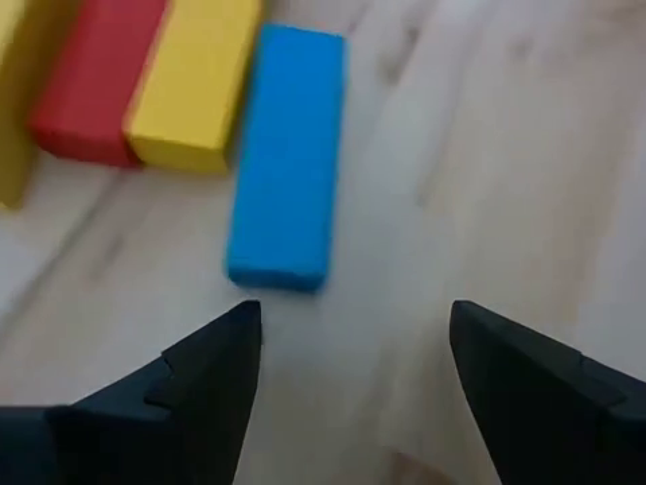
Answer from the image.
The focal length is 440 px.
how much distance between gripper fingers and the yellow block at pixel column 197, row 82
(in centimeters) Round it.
~8 centimeters

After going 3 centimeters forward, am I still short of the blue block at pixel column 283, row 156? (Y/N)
N

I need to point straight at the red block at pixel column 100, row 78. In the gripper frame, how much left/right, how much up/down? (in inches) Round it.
Left 3 inches, then up 2 inches

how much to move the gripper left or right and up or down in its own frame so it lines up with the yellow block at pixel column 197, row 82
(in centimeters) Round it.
Left 4 centimeters, then up 6 centimeters

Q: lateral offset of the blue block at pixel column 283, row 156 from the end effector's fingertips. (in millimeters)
Left 19 millimeters

